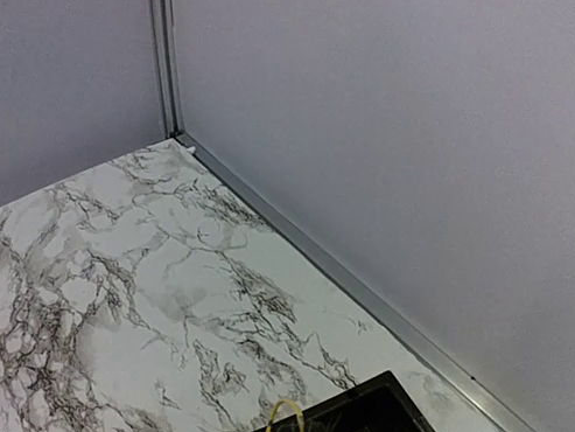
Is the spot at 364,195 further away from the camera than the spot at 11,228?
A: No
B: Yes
A
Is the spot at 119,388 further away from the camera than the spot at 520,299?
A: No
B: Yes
B
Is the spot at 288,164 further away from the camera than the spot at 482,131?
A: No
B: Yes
B
